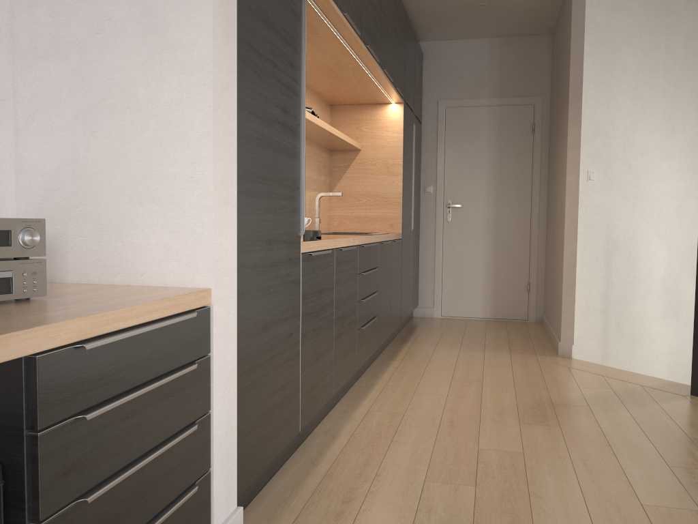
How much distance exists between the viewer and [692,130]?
4831 millimetres

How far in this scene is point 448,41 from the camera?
5840 millimetres

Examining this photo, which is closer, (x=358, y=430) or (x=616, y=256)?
(x=358, y=430)

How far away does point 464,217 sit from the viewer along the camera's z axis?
5905mm

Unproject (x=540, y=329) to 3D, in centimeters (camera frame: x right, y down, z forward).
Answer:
(172, 60, 541)

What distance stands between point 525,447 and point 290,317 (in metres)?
1.16

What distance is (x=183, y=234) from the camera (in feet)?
5.19

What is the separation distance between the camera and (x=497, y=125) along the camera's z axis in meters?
5.78

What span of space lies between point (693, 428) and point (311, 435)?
1756 mm

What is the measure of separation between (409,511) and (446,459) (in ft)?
1.55

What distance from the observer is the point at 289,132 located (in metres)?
2.13

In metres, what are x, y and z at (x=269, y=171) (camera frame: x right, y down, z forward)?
(-0.26, -0.29, 1.95)

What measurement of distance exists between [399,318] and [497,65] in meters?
2.69

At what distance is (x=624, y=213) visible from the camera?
443 centimetres

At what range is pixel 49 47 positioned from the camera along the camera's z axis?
5.38ft

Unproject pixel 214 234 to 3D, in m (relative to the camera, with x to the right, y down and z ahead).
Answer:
(-0.35, -0.07, 1.57)

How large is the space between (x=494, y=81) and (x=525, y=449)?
13.7ft

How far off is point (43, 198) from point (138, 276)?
357 mm

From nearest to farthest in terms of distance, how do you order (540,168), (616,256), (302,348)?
1. (302,348)
2. (616,256)
3. (540,168)

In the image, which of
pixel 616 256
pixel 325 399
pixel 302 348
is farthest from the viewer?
pixel 616 256

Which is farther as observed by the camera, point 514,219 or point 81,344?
point 514,219

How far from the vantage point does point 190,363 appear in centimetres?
148

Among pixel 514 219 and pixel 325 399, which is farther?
pixel 514 219
